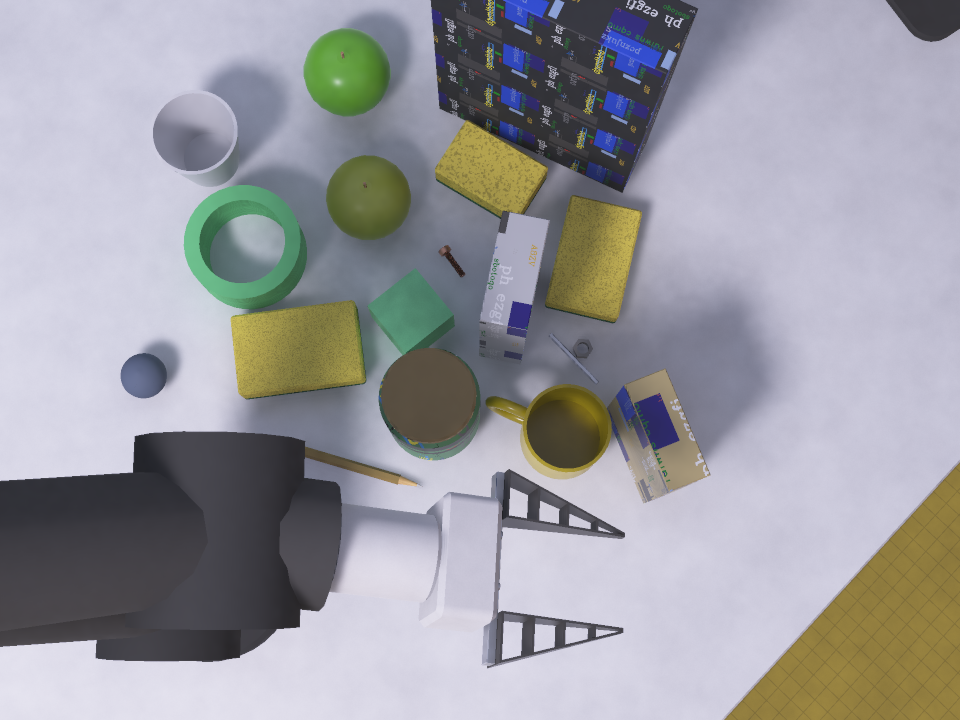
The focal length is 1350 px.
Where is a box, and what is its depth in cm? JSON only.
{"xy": [656, 437], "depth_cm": 104.6}
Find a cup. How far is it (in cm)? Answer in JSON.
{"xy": [196, 137], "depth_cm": 125.3}
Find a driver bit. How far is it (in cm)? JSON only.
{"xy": [573, 358], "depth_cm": 122.0}
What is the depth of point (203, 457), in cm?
79.3
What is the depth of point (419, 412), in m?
1.079
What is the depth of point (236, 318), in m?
1.199
